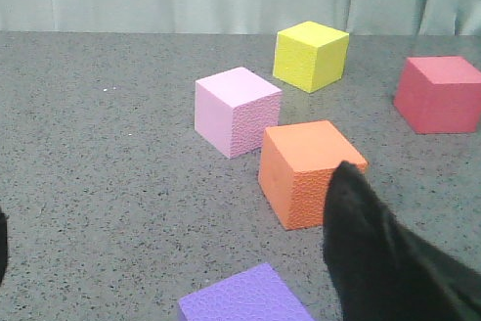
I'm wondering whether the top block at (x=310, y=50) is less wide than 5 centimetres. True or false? False.
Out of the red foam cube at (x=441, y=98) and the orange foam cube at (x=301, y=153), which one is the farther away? The red foam cube.
